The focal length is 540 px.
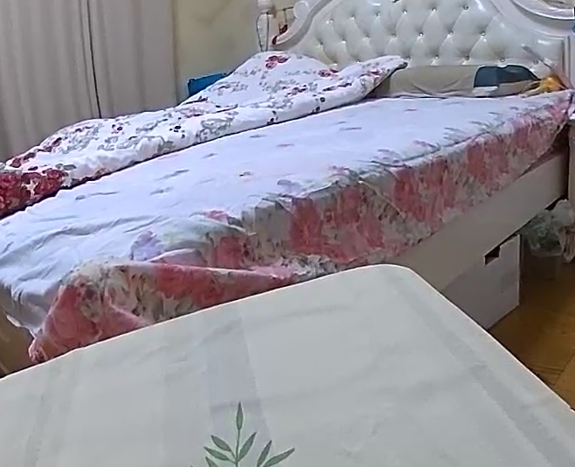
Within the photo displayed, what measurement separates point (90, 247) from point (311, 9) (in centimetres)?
237.4

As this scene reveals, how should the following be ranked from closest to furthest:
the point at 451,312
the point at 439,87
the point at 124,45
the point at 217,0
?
the point at 451,312, the point at 439,87, the point at 124,45, the point at 217,0

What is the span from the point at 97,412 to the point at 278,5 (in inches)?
119.25

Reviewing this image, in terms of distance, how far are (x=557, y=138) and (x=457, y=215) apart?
64.9 cm

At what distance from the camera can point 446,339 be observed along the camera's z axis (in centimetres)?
33.1

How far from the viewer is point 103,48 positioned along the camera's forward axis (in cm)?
294.3

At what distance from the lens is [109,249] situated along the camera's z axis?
0.706 metres

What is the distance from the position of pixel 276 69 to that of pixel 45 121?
4.283ft

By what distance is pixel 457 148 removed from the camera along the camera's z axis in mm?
1179

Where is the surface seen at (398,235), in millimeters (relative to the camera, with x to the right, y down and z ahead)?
(217, 4, 1048)

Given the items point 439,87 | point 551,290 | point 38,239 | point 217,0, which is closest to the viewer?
point 38,239

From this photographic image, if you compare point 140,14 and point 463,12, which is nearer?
point 463,12

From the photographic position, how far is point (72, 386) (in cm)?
38.1

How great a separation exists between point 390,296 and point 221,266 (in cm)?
39.6

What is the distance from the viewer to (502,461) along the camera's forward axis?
221 millimetres

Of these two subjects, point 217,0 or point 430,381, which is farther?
point 217,0

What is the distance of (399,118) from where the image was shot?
1.476 metres

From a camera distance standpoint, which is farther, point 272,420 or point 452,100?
point 452,100

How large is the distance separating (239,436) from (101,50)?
312.6 centimetres

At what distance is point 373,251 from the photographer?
967 millimetres

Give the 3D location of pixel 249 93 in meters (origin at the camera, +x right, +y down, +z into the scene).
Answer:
(-0.203, -0.652, 2.458)

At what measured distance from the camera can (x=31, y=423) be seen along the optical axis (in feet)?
1.130

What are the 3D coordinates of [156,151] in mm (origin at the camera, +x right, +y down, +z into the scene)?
(-379, -240, 1496)
